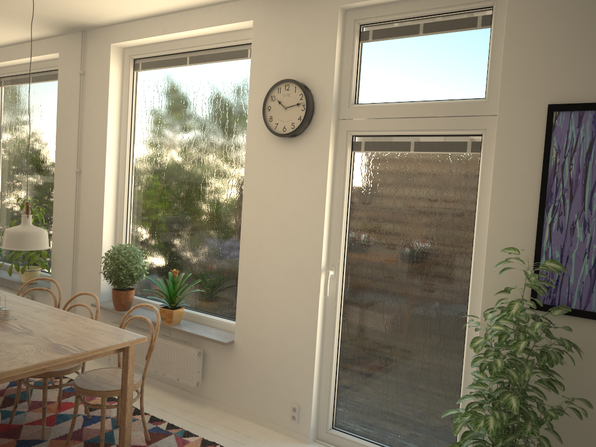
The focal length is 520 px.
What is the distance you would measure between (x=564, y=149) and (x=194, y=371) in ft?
9.10

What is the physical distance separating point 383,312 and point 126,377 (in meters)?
1.53

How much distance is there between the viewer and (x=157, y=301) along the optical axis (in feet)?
14.2

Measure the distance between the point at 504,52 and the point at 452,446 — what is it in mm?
1936

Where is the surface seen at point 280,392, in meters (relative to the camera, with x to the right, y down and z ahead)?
(-0.12, 1.15, 3.42)

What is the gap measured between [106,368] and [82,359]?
63 centimetres

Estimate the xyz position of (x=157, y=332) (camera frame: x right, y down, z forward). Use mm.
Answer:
(-856, 688, 3144)

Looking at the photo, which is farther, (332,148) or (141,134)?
(141,134)

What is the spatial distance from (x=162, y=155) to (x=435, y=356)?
2.69 m

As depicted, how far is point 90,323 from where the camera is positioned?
9.89ft

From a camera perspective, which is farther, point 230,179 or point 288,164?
point 230,179

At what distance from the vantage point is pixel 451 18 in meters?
2.88

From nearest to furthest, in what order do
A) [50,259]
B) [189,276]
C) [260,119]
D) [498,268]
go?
[498,268] → [260,119] → [189,276] → [50,259]

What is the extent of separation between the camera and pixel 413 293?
9.91 ft

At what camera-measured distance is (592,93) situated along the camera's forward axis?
2.40m

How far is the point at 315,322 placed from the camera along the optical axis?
3.26 m

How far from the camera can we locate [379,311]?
3142mm

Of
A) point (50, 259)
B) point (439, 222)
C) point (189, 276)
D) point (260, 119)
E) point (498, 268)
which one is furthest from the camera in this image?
point (50, 259)

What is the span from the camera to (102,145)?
446 cm

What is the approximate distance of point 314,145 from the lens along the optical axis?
325cm

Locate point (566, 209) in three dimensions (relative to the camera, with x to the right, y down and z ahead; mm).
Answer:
(1272, -47, 2449)

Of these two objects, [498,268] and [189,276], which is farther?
[189,276]

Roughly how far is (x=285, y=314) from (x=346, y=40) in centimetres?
179
